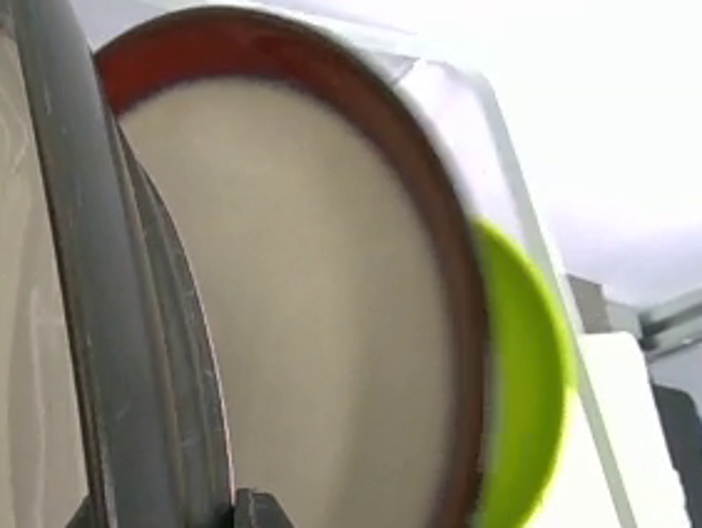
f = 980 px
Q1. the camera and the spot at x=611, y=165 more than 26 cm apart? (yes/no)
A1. yes

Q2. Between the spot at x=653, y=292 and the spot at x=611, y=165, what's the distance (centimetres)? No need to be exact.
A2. 18 cm

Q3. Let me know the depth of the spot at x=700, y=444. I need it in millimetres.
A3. 637 mm

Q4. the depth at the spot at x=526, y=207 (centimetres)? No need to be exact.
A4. 43 cm

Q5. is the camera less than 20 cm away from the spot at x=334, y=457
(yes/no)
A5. no

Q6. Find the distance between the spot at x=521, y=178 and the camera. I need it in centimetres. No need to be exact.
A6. 43 cm

